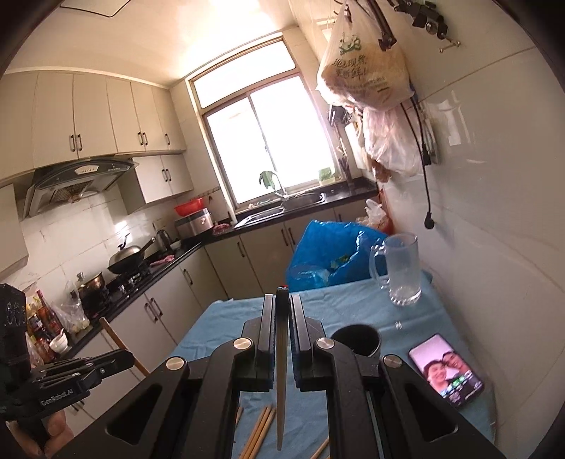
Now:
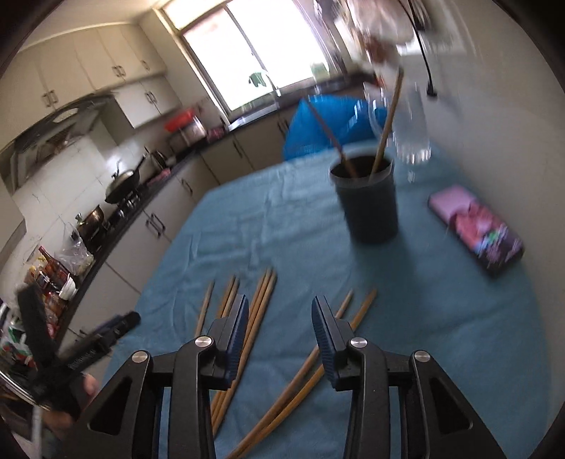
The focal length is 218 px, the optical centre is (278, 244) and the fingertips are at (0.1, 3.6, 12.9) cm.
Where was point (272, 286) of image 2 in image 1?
[271, 418]
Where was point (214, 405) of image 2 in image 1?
out of view
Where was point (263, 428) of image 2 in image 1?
out of view
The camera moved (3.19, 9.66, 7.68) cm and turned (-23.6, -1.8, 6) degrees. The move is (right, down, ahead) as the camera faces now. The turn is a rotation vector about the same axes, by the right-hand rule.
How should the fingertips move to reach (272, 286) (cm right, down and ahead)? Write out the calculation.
In image 1: (271, 418)
Lens distortion: too large to triangulate
Depth ≈ 29.8 cm
Right of the camera = (x - centre x) · depth / focal length = (272 - 278) · 29.8 / 218 = -0.8 cm
Down from the camera = (y - centre y) · depth / focal length = (286 - 244) · 29.8 / 218 = 5.7 cm
From the fingertips = (right, down, depth) - fingertips = (-0.8, 5.7, 29.8) - (0.1, 3.6, 12.9) = (-0.9, 2.1, 16.9) cm
Between the fingers? no
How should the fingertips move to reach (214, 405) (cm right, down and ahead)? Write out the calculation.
In image 1: out of view, so can't triangulate
Depth ≈ 19.2 cm
Right of the camera ≈ -7.3 cm
Down from the camera ≈ 18.5 cm
From the fingertips = (right, down, depth) - fingertips = (-7.3, 18.5, 19.2) - (0.1, 3.6, 12.9) = (-7.4, 14.9, 6.3) cm
Between the fingers? no
